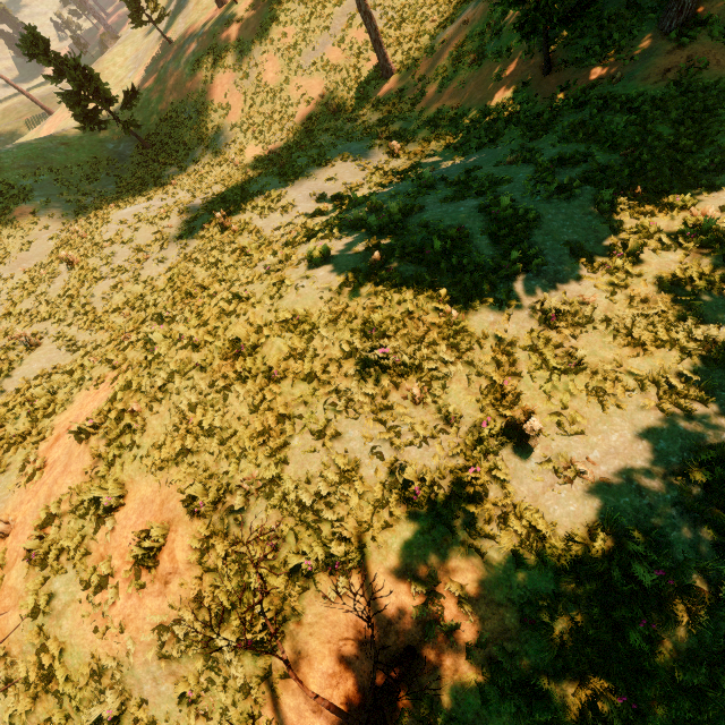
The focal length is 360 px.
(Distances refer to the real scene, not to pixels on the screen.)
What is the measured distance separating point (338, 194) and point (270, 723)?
1666 centimetres

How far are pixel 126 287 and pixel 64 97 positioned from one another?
63.6ft

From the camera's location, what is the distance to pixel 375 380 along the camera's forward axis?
22.1 ft

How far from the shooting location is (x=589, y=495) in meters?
5.21

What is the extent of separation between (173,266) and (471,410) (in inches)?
573

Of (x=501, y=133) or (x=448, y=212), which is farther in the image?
(x=501, y=133)

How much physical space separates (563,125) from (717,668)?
1450 centimetres

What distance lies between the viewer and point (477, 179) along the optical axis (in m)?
11.8

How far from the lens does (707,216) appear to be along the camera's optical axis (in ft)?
24.2

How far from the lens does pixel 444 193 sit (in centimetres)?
1154

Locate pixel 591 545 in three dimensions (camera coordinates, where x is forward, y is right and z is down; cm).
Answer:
(479, 303, 242)

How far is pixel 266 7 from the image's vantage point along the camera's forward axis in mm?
26812

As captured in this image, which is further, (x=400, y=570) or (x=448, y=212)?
(x=448, y=212)

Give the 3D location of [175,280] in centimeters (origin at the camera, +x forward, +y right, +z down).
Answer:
(1478, -764, -335)

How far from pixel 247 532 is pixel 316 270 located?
568 cm

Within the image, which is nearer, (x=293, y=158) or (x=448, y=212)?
(x=448, y=212)

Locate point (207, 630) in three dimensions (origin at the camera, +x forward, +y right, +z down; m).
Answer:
(5.66, -2.41, 4.18)

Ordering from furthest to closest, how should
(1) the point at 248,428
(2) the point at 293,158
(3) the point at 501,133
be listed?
(2) the point at 293,158 > (3) the point at 501,133 > (1) the point at 248,428

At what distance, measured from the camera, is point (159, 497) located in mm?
6621

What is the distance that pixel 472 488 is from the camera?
5.57m

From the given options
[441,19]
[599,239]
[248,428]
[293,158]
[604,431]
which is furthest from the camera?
[441,19]

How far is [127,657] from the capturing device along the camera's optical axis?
5750 millimetres

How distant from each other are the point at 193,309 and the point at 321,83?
864 inches
